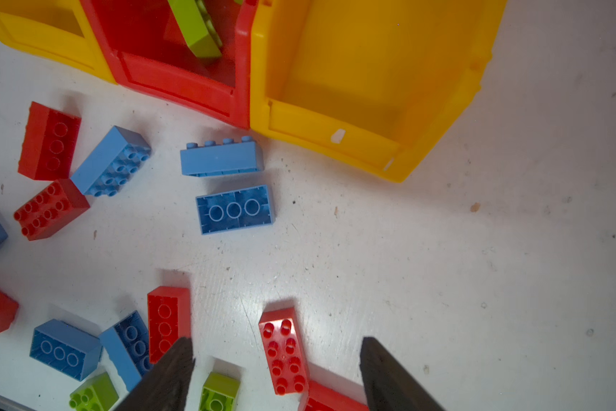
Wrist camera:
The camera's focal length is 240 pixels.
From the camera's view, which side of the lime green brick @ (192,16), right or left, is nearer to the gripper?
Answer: Right
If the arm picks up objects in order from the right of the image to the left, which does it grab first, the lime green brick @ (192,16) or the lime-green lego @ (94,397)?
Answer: The lime green brick
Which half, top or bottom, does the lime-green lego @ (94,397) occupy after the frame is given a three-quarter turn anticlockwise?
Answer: Top
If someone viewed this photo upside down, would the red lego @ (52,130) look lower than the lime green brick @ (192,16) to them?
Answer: No
